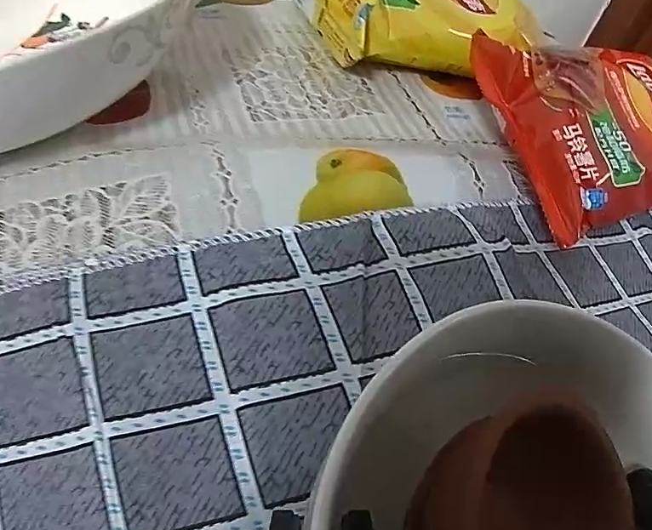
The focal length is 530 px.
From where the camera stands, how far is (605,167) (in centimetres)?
23.1

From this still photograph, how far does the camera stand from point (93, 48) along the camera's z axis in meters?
0.174

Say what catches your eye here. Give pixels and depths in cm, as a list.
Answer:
- large white bowl marked LEMON (13, 42): 25.9 cm
- small brown dish (540, 518): 11.2 cm
- white plate (532, 348): 12.2 cm
- grey checked cloth (72, 467): 14.1 cm

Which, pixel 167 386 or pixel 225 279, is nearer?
pixel 167 386

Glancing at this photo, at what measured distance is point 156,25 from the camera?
19.7 cm

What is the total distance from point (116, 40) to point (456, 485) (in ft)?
0.631

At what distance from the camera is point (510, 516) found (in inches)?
4.48

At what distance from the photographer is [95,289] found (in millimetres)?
179

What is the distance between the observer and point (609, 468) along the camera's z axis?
4.37 inches

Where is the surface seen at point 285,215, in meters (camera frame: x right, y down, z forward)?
(-0.016, -0.021, 0.216)

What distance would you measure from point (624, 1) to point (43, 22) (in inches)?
20.55

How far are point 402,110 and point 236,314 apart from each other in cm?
17.0

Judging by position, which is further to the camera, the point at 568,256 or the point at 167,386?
the point at 568,256

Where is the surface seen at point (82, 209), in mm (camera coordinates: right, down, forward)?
(-97, -27, 197)

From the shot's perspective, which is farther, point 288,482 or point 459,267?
point 459,267

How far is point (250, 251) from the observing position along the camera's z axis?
0.660 ft

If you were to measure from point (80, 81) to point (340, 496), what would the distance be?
18.3 cm

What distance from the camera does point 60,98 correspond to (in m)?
0.185
